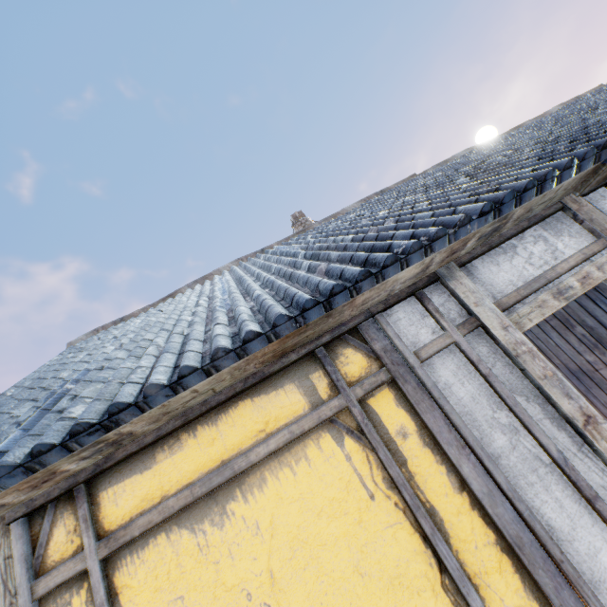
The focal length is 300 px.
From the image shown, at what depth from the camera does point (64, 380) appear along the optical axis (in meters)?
2.71

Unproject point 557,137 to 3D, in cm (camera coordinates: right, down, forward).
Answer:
(266, -174, 318)

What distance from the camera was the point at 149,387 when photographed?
155 cm

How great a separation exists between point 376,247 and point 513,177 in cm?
116

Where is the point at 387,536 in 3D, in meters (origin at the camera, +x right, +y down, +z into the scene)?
(0.49, 1.35, 1.76)

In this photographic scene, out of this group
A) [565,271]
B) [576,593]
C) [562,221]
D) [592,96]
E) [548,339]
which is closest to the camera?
[576,593]

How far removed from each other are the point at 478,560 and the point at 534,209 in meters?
2.39

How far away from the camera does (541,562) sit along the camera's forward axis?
165cm

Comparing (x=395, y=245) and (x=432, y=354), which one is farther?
(x=432, y=354)

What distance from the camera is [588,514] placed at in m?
1.75

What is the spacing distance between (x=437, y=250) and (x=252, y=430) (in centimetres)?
169

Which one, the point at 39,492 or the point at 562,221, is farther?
the point at 562,221

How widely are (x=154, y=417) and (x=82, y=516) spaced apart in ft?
2.67

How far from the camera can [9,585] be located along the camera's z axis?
5.78 ft

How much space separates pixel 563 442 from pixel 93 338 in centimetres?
605

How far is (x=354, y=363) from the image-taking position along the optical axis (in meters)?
2.21

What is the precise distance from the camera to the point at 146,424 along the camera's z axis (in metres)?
1.78

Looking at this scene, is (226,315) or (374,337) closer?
(374,337)

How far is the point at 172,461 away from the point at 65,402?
2.63 feet

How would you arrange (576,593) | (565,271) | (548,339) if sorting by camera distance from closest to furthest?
(576,593) < (565,271) < (548,339)

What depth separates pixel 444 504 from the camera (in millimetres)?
1812

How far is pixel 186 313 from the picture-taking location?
10.6 feet

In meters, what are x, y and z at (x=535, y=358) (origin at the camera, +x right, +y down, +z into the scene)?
(1.59, 0.38, 2.08)
